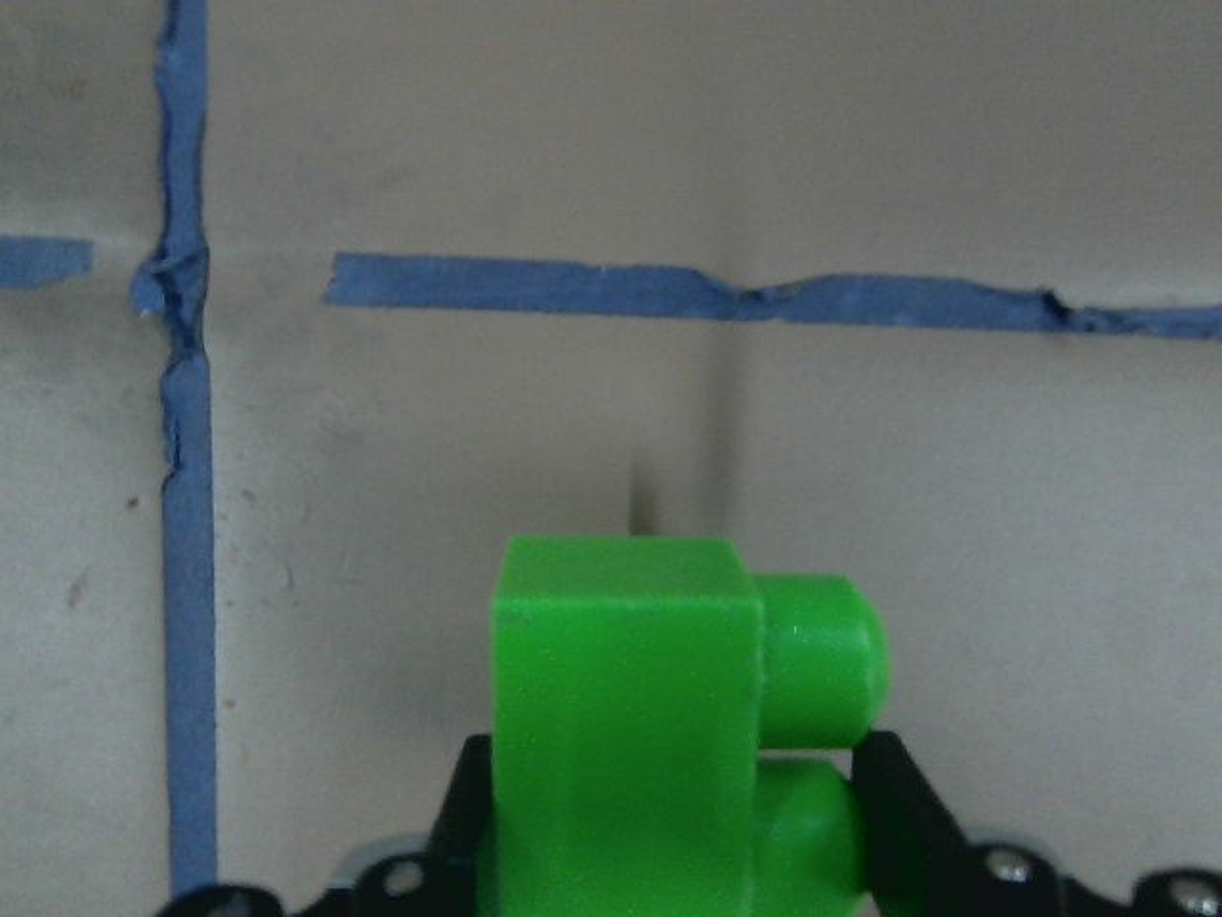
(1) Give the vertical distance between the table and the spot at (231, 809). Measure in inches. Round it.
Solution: 0 inches
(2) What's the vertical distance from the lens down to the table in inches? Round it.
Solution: 7 inches
